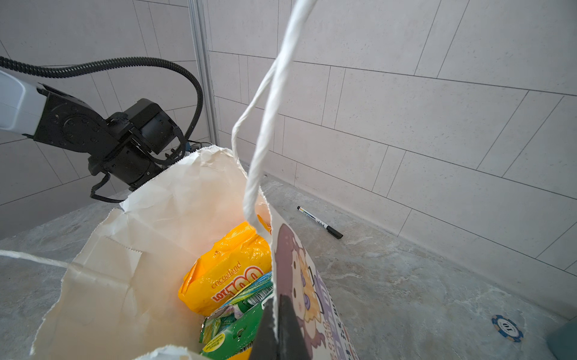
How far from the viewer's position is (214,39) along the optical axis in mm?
656

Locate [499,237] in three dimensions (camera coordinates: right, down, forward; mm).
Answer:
(446, 82, 406)

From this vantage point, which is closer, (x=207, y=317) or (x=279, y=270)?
(x=279, y=270)

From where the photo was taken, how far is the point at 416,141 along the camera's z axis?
1.406 ft

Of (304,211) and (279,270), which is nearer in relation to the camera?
(279,270)

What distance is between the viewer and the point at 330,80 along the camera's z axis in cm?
48.6

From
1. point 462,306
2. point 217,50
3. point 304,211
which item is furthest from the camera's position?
point 217,50

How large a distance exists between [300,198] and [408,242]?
297 mm

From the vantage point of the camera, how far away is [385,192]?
1.683 ft

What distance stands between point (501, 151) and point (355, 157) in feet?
0.838

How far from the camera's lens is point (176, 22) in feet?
2.031

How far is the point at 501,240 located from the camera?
1.332ft

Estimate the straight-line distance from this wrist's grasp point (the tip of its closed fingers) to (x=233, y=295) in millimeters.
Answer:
167

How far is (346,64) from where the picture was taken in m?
0.450

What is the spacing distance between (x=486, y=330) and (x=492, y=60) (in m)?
0.421

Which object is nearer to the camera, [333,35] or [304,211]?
[333,35]

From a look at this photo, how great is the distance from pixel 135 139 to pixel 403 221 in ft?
1.980

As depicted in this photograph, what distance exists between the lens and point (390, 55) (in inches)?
15.60

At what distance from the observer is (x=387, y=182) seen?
0.500 metres

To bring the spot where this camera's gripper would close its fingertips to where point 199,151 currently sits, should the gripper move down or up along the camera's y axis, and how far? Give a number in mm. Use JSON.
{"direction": "up", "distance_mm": 93}

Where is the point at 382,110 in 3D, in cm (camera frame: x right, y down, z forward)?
(23.0, -17.1, 44.3)

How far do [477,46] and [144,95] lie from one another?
0.795 m

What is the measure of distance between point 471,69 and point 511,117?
0.321ft

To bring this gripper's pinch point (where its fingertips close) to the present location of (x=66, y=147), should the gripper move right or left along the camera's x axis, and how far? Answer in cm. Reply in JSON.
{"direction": "left", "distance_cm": 28.7}

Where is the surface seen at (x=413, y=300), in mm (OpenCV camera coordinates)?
(260, 191, 385)

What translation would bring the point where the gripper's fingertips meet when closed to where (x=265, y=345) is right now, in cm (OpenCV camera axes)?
(-0.3, -0.5, -2.9)

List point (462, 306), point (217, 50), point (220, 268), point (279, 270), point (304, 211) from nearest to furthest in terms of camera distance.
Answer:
point (279, 270), point (220, 268), point (462, 306), point (304, 211), point (217, 50)
